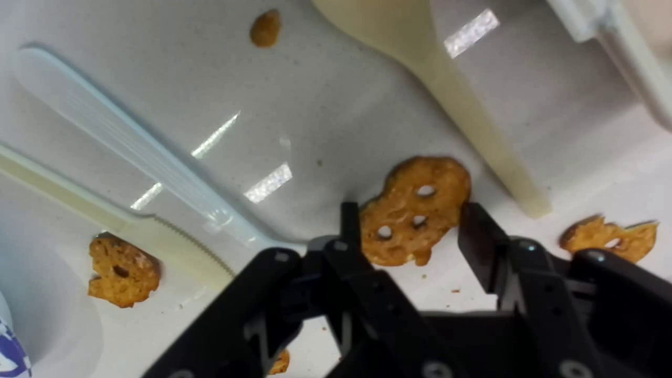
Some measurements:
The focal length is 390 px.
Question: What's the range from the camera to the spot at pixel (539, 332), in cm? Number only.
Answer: 7.9

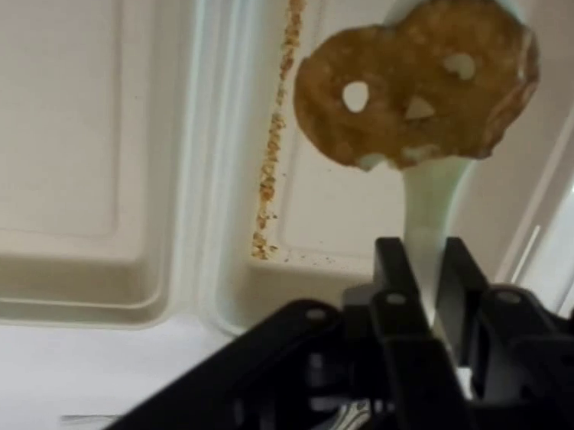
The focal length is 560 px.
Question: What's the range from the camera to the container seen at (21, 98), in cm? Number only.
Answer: 25.2

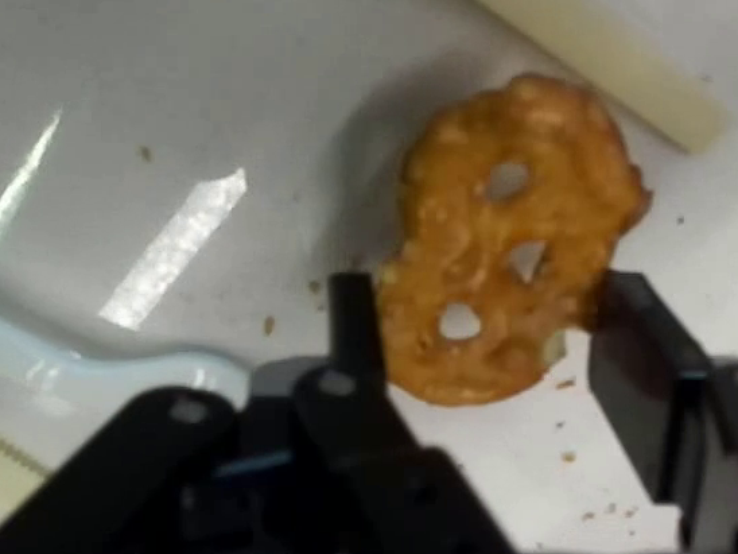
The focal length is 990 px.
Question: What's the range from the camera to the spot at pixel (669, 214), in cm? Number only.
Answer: 19.0

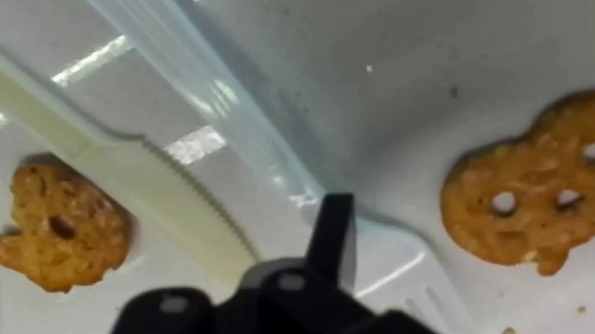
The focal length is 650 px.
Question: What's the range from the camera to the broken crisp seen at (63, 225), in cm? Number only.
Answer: 18.6

